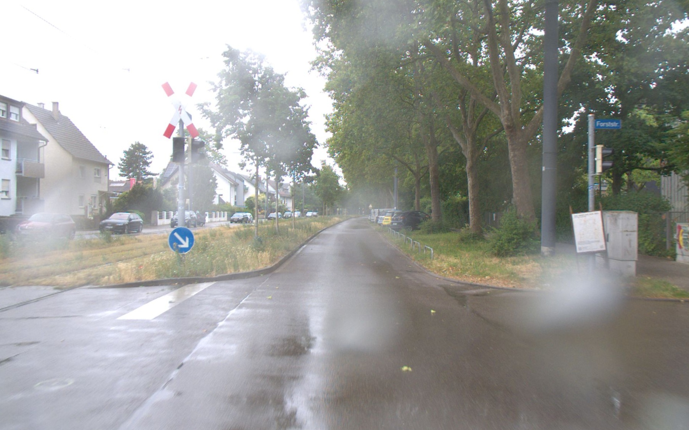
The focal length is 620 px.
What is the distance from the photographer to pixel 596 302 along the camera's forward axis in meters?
11.4

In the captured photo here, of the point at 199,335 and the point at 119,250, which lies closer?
the point at 199,335

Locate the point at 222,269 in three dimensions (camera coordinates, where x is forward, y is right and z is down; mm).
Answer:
(14562, -2882, 1220)

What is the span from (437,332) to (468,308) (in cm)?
302

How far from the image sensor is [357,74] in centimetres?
2830

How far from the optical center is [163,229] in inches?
552

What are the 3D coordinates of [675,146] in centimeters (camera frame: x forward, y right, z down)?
(1676, 911, -180)

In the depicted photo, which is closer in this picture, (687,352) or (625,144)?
(687,352)

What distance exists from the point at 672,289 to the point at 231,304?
9.43 metres

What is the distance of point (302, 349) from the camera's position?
14.1 meters

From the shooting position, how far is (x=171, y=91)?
1403 centimetres

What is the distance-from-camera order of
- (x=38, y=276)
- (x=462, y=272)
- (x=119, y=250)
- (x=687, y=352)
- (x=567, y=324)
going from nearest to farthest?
(x=687, y=352) → (x=567, y=324) → (x=38, y=276) → (x=462, y=272) → (x=119, y=250)

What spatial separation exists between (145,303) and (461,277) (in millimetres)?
7842

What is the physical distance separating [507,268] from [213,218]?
7308 mm

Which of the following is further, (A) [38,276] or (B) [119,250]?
(B) [119,250]

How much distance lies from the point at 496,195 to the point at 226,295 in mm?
29930

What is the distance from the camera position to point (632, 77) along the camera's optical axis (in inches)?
844

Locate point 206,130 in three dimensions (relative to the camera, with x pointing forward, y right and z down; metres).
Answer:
(14.18, -3.16, -1.85)

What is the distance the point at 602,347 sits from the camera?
7.12 metres

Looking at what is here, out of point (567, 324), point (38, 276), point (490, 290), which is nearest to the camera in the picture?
point (567, 324)

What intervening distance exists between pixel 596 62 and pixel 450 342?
46.2 feet

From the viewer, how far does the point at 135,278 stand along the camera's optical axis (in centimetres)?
1309

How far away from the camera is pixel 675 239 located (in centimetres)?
1695
